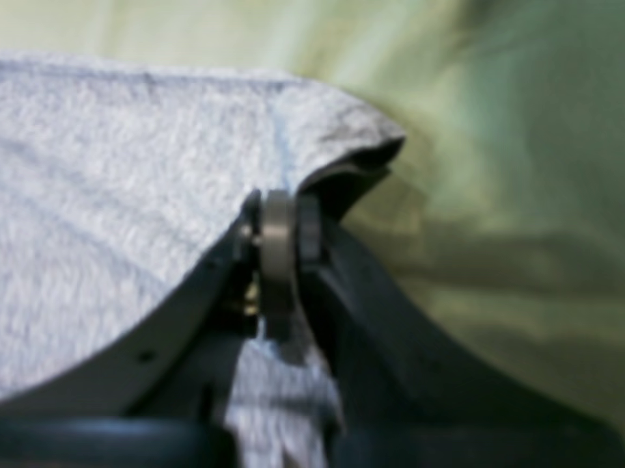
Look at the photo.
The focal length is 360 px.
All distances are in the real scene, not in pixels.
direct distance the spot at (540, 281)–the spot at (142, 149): 17.6 centimetres.
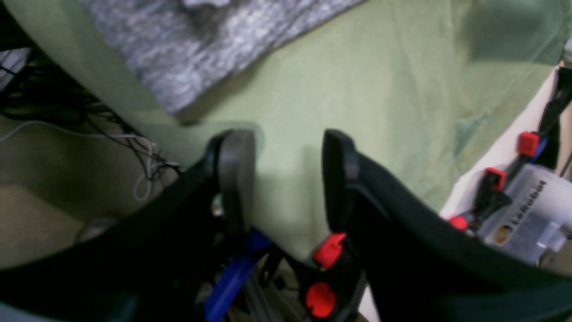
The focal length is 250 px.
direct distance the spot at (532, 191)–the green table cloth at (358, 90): 36.3 centimetres.
